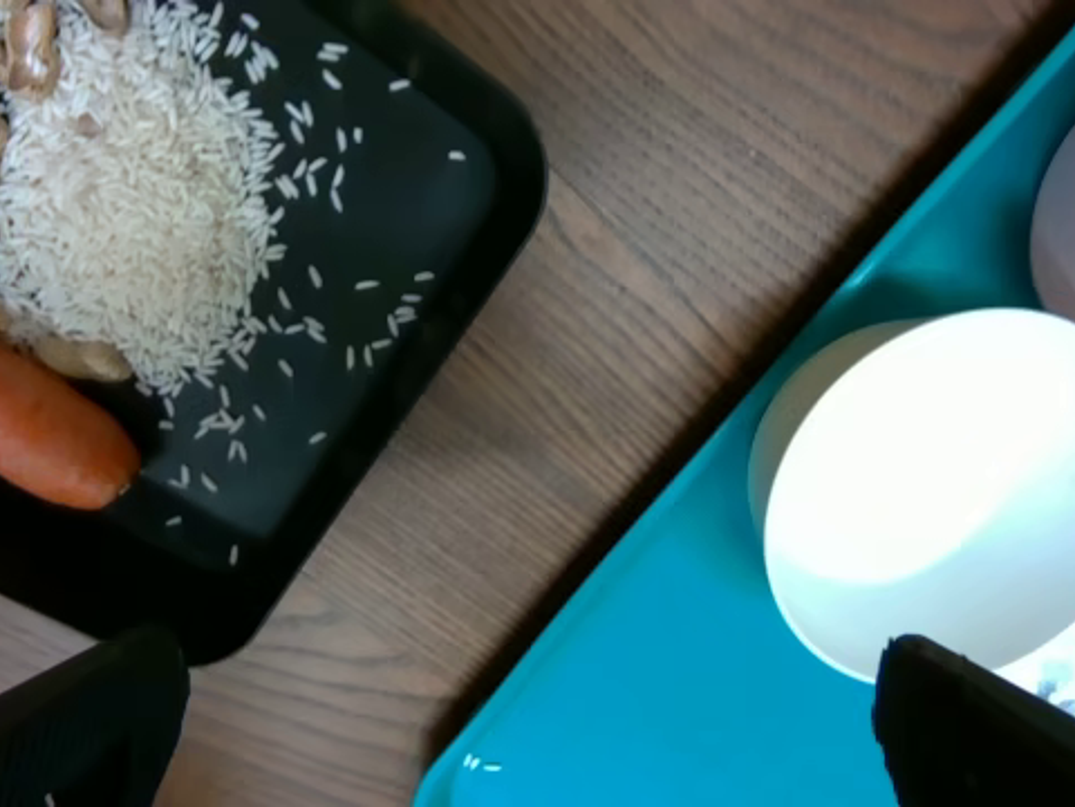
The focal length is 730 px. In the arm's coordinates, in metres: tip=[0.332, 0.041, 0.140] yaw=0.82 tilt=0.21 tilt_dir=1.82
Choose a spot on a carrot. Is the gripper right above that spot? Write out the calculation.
Carrot: pixel (1, 404)
Going straight down, the gripper lands at: (478, 383)
Gap right in the image ≈ -0.133 m
Gap up in the image ≈ 0.003 m
Image right, in the arm's axes = (cos(yaw), sin(yaw)) = (cos(0.82), sin(0.82)) = (0.682, 0.731)
Image up, in the arm's axes = (-sin(yaw), cos(yaw)) = (-0.731, 0.682)
Move = gap right * image right + gap up * image up = -0.133 * (0.682, 0.731) + 0.003 * (-0.731, 0.682) = (-0.093, -0.095) m
New position = tip + move = (0.332, 0.041) + (-0.093, -0.095) = (0.239, -0.054) m
Distance to move = sqrt((-0.093)^2 + (-0.095)^2) = 0.133 m
Lined up (within 0.02 m)? 0.133 >= 0.02, so no
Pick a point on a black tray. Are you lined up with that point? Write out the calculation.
Black tray: pixel (110, 570)
Going straight down, the gripper lands at: (478, 383)
Gap right in the image ≈ -0.117 m
Gap up in the image ≈ -0.055 m
Image right, in the arm's axes = (cos(yaw), sin(yaw)) = (cos(0.82), sin(0.82)) = (0.682, 0.731)
Image up, in the arm's axes = (-sin(yaw), cos(yaw)) = (-0.731, 0.682)
Move = gap right * image right + gap up * image up = -0.117 * (0.682, 0.731) + (-0.055) * (-0.731, 0.682) = (-0.040, -0.123) m
New position = tip + move = (0.332, 0.041) + (-0.040, -0.123) = (0.292, -0.082) m
Distance to move = sqrt((-0.040)^2 + (-0.123)^2) = 0.129 m
Lined up (within 0.02 m)? 0.129 >= 0.02, so no
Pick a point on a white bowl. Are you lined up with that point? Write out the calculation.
White bowl: pixel (957, 451)
Going straight down, the gripper lands at: (478, 383)
Gap right in the image ≈ 0.165 m
Gap up in the image ≈ -0.024 m
Image right, in the arm's axes = (cos(yaw), sin(yaw)) = (cos(0.82), sin(0.82)) = (0.682, 0.731)
Image up, in the arm's axes = (-sin(yaw), cos(yaw)) = (-0.731, 0.682)
Move = gap right * image right + gap up * image up = 0.165 * (0.682, 0.731) + (-0.024) * (-0.731, 0.682) = (0.130, 0.104) m
New position = tip + move = (0.332, 0.041) + (0.130, 0.104) = (0.462, 0.145) m
Distance to move = sqrt(0.130^2 + 0.104^2) = 0.166 m
Lined up (within 0.02 m)? 0.166 >= 0.02, so no
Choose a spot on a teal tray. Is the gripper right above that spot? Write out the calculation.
Teal tray: pixel (668, 705)
Going straight down, the gripper lands at: (478, 383)
Gap right in the image ≈ 0.072 m
Gap up in the image ≈ -0.128 m
Image right, in the arm's axes = (cos(yaw), sin(yaw)) = (cos(0.82), sin(0.82)) = (0.682, 0.731)
Image up, in the arm's axes = (-sin(yaw), cos(yaw)) = (-0.731, 0.682)
Move = gap right * image right + gap up * image up = 0.072 * (0.682, 0.731) + (-0.128) * (-0.731, 0.682) = (0.143, -0.035) m
New position = tip + move = (0.332, 0.041) + (0.143, -0.035) = (0.475, 0.006) m
Distance to move = sqrt(0.143^2 + (-0.035)^2) = 0.147 m
Lined up (within 0.02 m)? 0.147 >= 0.02, so no
